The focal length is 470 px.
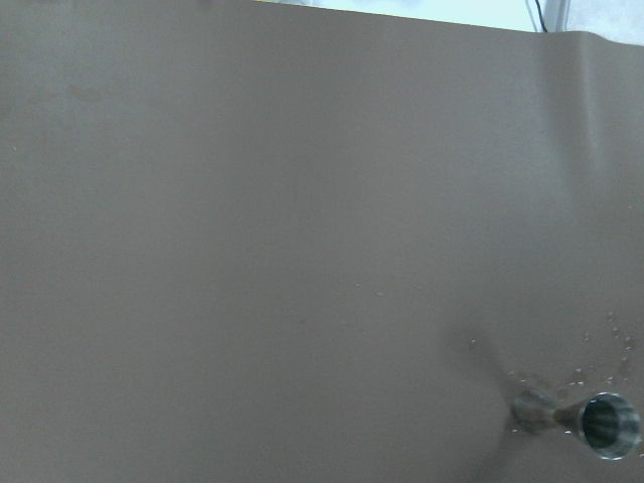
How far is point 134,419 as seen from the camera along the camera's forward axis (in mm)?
435

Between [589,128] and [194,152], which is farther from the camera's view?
[589,128]

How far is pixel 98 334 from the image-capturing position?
45.1cm

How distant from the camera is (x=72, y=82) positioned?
515mm

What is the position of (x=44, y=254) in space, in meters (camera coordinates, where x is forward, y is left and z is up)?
(0.467, 0.278, -0.010)

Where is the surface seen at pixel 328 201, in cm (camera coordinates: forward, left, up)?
(49.8, -0.6, 4.5)

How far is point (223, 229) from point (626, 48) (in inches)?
20.84

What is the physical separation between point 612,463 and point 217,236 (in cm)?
44.7

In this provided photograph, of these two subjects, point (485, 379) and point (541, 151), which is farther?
point (541, 151)

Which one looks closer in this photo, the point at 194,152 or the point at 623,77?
the point at 194,152

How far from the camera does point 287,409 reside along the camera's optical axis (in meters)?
0.45

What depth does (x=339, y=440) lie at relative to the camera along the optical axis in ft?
1.45

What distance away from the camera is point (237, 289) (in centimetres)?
47.0

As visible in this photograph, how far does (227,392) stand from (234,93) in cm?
32.0

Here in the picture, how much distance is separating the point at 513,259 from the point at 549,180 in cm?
10.3

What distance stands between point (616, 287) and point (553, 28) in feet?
1.33

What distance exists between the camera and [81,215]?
479 mm

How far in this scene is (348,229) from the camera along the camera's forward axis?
1.613ft

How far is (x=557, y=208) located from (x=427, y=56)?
22.8cm

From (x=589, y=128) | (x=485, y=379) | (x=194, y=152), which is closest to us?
(x=485, y=379)

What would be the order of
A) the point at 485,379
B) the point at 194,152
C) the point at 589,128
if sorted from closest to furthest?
the point at 485,379
the point at 194,152
the point at 589,128

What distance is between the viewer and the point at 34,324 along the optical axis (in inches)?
17.73

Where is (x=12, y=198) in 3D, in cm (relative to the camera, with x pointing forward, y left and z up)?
(47.9, 31.8, 4.7)
